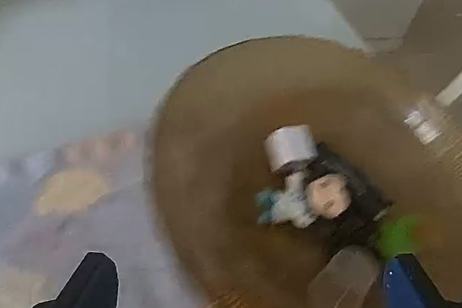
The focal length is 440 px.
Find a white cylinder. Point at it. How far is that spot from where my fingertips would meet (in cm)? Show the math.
Where the fingertips would meet: at (245, 257), depth ≈ 13.1 cm
White cylinder: at (289, 146), depth ≈ 33.5 cm
Ahead = object depth − fingertip depth = 33.5 − 13.1 = 20.4 cm
Right of the fingertips ≈ 3.4 cm
Down from the fingertips ≈ -3.3 cm
Total distance = √(ahead² + right² + down²) = √(20.4² + 3.4² + (-3.3)²) = 20.9 cm
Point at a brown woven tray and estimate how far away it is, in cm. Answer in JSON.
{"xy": [215, 124], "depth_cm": 33.0}
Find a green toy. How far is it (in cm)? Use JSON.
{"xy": [400, 234], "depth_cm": 31.4}
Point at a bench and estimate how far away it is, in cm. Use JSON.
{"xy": [25, 69], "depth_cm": 35.5}
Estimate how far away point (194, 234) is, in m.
0.280
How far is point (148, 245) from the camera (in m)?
0.289
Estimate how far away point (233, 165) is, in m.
0.343
